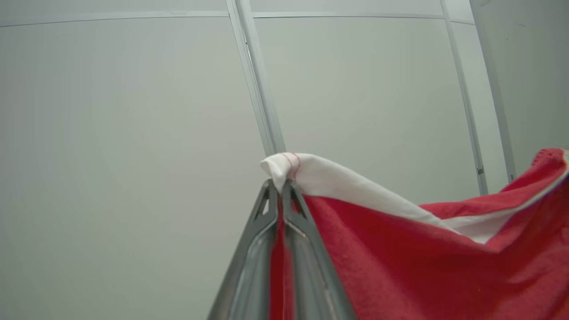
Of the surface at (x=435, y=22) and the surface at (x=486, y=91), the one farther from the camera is the surface at (x=486, y=91).
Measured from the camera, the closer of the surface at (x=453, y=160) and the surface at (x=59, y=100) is the surface at (x=59, y=100).
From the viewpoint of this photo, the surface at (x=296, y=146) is 71.9 centimetres away.
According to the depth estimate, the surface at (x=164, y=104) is 53.5 centimetres from the camera.
